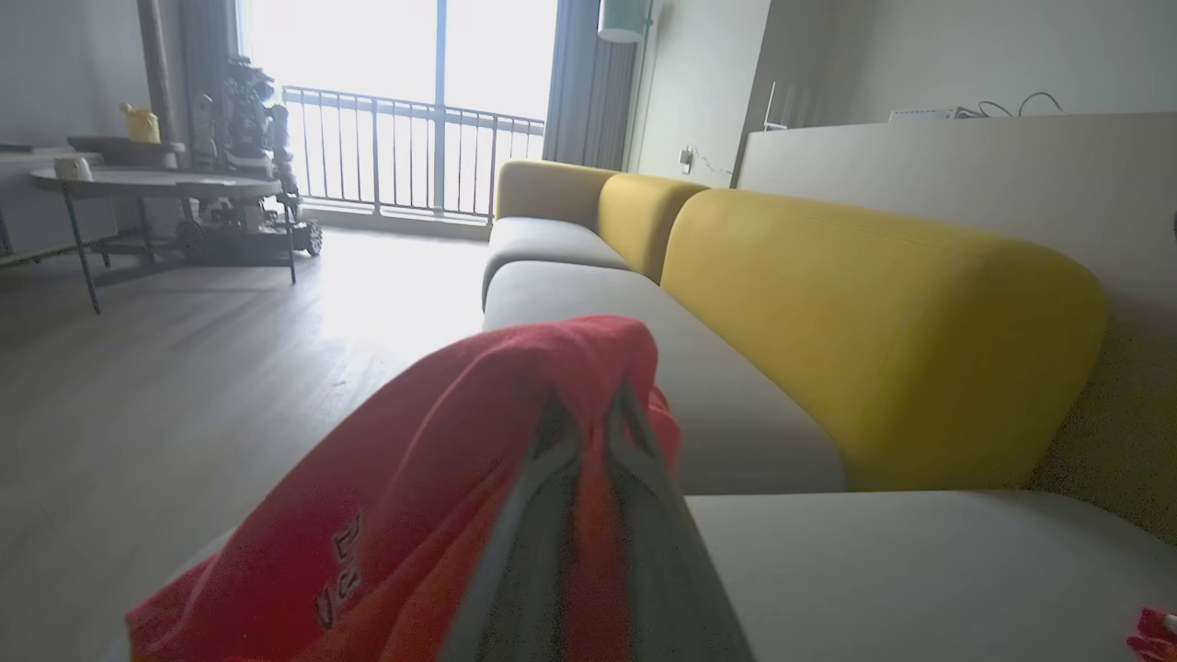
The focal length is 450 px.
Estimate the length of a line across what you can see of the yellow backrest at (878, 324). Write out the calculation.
Actual size ≈ 44.2 cm
Opposite edges: (850, 479), (899, 215)
Size in pixels = √((899 - 850)² + (479 - 215)²) = 269 px
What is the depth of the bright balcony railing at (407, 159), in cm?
318.0
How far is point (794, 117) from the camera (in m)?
1.652
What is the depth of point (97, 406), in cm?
105.2
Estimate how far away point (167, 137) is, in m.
2.313
